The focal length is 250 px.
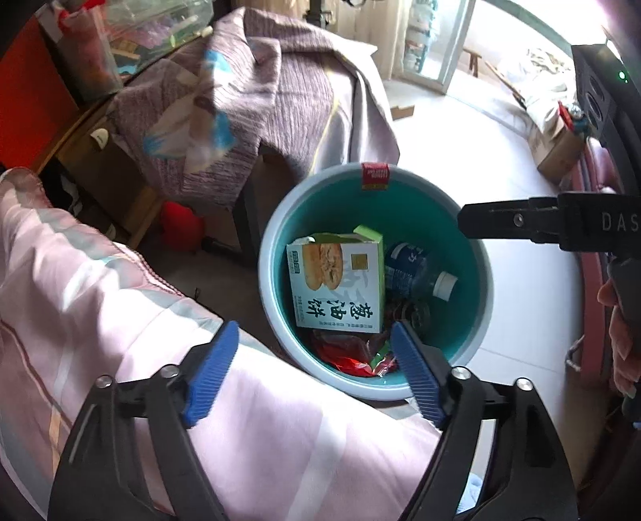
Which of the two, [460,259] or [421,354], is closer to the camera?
[421,354]

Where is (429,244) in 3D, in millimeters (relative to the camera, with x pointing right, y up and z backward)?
(148, 20, -290)

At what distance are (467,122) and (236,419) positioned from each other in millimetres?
1549

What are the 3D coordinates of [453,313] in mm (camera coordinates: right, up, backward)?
(165, -63, -251)

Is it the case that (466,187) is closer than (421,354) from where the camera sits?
No

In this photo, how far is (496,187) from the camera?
32.48 inches

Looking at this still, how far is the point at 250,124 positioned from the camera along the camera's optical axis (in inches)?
8.61

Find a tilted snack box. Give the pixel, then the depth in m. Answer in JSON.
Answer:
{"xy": [337, 281], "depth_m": 0.239}

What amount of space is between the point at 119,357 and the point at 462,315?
299mm

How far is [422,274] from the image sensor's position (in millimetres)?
261

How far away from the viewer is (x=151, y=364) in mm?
101

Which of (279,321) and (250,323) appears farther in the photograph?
(250,323)

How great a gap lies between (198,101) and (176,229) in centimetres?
46.8

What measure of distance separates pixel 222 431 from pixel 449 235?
285mm

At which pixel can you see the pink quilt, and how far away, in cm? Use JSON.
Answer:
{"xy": [120, 321], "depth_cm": 10.7}

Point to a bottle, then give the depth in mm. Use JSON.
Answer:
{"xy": [417, 273], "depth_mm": 257}

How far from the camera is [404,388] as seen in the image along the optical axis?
168mm

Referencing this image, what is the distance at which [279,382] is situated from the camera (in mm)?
123

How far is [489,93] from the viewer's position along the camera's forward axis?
127.2 cm

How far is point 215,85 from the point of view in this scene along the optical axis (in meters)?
0.194
